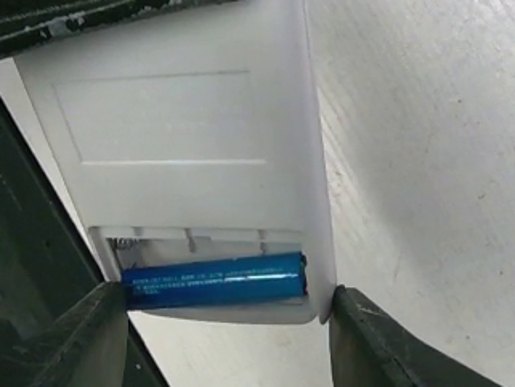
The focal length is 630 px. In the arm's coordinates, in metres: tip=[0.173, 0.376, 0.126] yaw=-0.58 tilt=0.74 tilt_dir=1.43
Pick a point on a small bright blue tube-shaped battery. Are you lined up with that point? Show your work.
Small bright blue tube-shaped battery: pixel (263, 278)
Where the gripper would land, going straight down: (228, 300)
Gap right in the picture ≈ 0.012 m
Gap up in the picture ≈ 0.010 m
Picture right, in the arm's axes = (cos(yaw), sin(yaw)) = (cos(-0.58), sin(-0.58)) = (0.836, -0.548)
Picture up, in the arm's axes = (-sin(yaw), cos(yaw)) = (0.548, 0.836)
Move = gap right * picture right + gap up * picture up = 0.012 * (0.836, -0.548) + 0.010 * (0.548, 0.836) = (0.016, 0.002) m
Goal = tip + move = (0.173, 0.376) + (0.016, 0.002) = (0.189, 0.378) m
Length of the move = sqrt(0.016^2 + 0.002^2) = 0.016 m
Lined up (within 0.02 m)? 0.016 < 0.02, so yes
